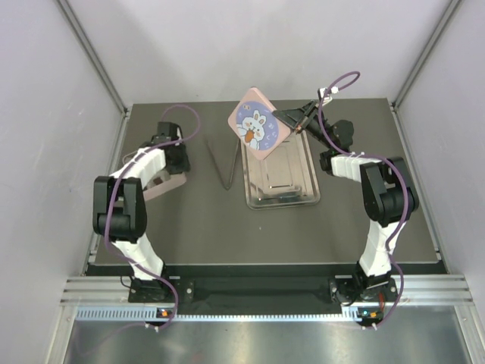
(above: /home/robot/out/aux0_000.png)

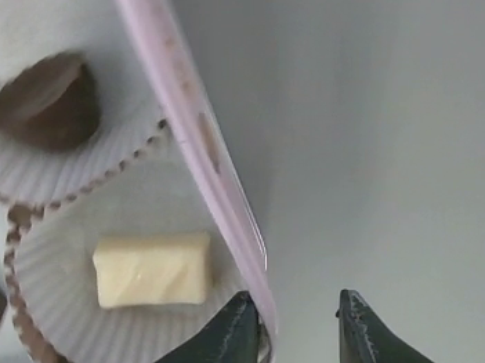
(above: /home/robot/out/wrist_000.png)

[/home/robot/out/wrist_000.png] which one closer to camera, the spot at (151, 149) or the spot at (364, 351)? When the spot at (151, 149) and the spot at (364, 351) are compared by distance to the camera, the closer is the spot at (364, 351).
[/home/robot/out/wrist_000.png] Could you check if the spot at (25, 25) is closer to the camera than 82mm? no
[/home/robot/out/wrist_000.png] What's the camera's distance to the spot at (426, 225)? The spot at (426, 225) sits 189mm from the camera.
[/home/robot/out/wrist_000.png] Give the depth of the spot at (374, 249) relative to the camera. The spot at (374, 249) is at a depth of 191mm.
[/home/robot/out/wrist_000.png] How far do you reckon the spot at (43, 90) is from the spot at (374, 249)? In the real scene, the spot at (43, 90) and the spot at (374, 249) are separated by 120mm, point to point.
